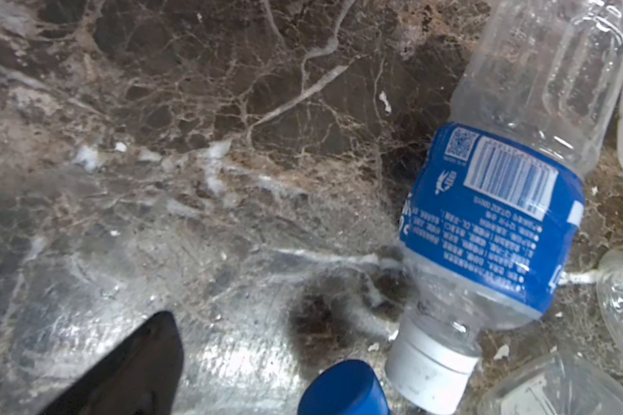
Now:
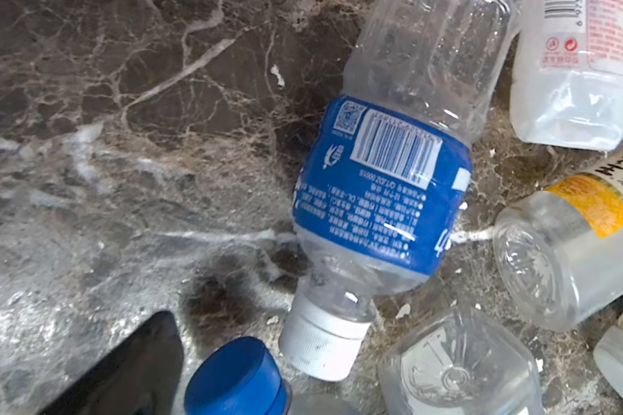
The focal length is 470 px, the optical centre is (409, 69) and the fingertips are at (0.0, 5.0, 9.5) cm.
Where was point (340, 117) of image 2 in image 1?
[452, 143]
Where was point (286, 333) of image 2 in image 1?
[393, 359]
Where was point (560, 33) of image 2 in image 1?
out of view
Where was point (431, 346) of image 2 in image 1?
[533, 392]
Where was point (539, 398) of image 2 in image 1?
out of view
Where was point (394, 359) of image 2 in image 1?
[493, 403]
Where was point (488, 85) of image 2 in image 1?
[604, 116]
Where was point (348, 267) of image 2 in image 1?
[458, 296]
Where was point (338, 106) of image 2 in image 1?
[448, 132]
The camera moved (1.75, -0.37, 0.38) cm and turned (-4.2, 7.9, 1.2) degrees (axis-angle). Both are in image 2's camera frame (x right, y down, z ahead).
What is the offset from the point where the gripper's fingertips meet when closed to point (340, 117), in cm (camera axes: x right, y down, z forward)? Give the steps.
In image 1: (452, 143)
Lens distortion: small
With the camera's turn undone = (452, 143) rotated by (4.2, -7.9, -1.2) degrees = (388, 108)
Shift in x = 388 − 340 = 48 px
Pixels from centre = 388 − 409 = -21 px
Depth = (focal length × move right − pixels from centre × move ahead) ÷ shift = (470 × 1.75 − (-21) × 0.38) ÷ 48 = (822.5 − (-7.98)) ÷ 48 = 830.48 ÷ 48 = 17.3 cm
Right of the camera = (x − centre x) × depth ÷ focal length = (340 − 409) × 17.3 ÷ 470 = -2.5 cm
Down from the camera = (y − centre y) × depth ÷ focal length = (117 − 69) × 17.3 ÷ 470 = 1.8 cm
Offset = (right, down, depth) − fingertips = (-2.5, 1.8, 17.3) − (0.0, 5.0, 9.5) = (-2.5, -3.2, 7.8) cm
If I closed now, would that point be between the fingertips? no
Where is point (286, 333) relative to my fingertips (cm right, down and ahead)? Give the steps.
In image 1: (393, 359)
Lens distortion: small
With the camera's turn undone = (393, 359) rotated by (4.2, -7.9, -1.2) degrees = (335, 318)
Shift in x = 335 − 286 = 49 px
Pixels from centre = 335 − 409 = -74 px
Depth = (focal length × move right − pixels from centre × move ahead) ÷ shift = (470 × 1.75 − (-74) × 0.38) ÷ 49 = (822.5 − (-28.12)) ÷ 49 = 850.62 ÷ 49 = 17.4 cm
Right of the camera ≈ -4.5 cm
Down from the camera ≈ 9.2 cm
Offset = (right, down, depth) − fingertips = (-4.5, 9.2, 17.4) − (0.0, 5.0, 9.5) = (-4.5, 4.2, 7.9) cm
If I closed now, would that point be between the fingertips? no
